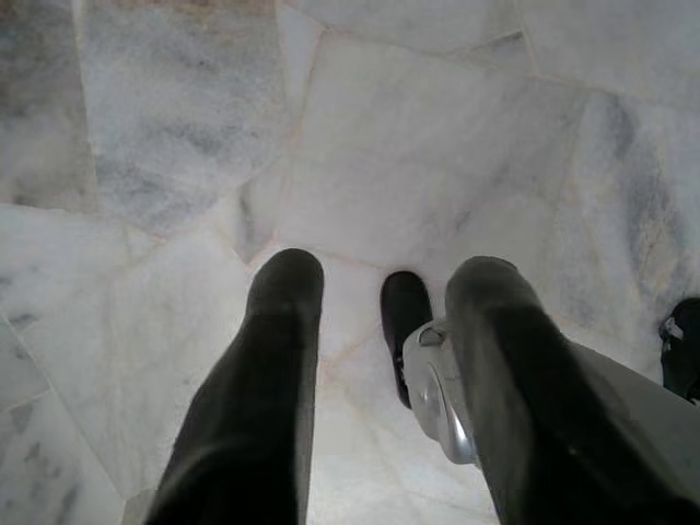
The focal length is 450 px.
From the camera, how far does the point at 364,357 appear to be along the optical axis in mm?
649

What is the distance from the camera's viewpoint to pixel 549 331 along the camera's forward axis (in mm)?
74

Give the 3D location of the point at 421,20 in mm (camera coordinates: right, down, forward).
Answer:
(95, -343, 620)

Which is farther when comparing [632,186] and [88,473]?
[88,473]

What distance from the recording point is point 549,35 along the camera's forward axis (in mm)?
610

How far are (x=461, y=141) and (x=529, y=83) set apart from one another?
123 mm

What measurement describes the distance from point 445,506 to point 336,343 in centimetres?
28.8

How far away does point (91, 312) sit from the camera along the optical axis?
683mm

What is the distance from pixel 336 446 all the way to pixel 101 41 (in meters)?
0.700

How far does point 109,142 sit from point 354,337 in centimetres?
46.9

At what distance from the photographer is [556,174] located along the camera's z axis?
2.026 ft

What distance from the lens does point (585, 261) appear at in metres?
0.620

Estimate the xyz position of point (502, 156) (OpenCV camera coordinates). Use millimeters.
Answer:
(208, -150, 621)

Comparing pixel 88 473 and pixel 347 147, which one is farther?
pixel 88 473

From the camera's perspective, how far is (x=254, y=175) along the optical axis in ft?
2.123

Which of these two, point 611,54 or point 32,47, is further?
point 32,47

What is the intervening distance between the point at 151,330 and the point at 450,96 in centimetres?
55.8

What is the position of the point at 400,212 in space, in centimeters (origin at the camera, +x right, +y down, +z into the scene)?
(6.7, -7.3, 63.4)

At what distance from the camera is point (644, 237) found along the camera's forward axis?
0.613m

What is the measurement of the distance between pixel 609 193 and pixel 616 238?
2.54 inches

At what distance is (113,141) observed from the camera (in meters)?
0.664
